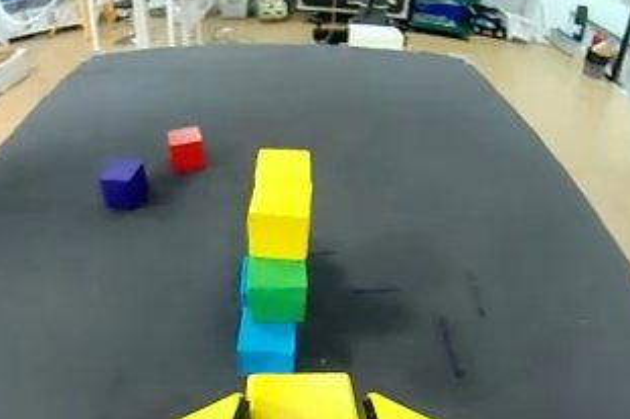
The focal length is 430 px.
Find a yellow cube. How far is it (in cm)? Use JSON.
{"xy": [278, 207], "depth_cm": 20.9}
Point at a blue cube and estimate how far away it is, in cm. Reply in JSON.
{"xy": [264, 345], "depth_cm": 22.1}
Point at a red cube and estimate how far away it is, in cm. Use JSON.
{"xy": [189, 138], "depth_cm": 36.9}
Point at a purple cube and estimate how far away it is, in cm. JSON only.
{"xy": [126, 187], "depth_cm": 32.2}
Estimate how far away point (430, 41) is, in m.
3.310
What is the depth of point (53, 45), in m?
3.100
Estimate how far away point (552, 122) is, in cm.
232.3
